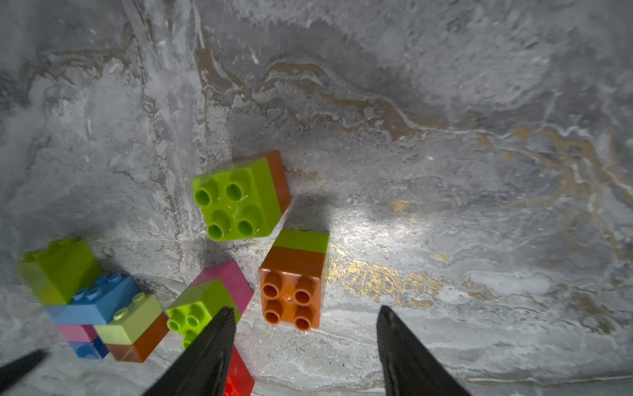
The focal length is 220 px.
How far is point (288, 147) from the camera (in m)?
0.126
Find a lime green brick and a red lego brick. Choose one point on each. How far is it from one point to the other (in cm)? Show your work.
Lime green brick: pixel (58, 270), depth: about 17.3 cm
Red lego brick: pixel (240, 382), depth: about 19.1 cm
Difference in the image plane: about 16.8 cm
Depth difference = 19.1 - 17.3 = 1.8 cm
Distance = sqrt(difference in the image plane^2 + depth difference^2) = sqrt(16.8^2 + 1.8^2) = 16.9 cm
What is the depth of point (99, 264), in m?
0.198
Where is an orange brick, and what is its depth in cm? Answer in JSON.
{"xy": [291, 270], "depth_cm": 10.9}
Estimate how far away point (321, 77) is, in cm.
11.1
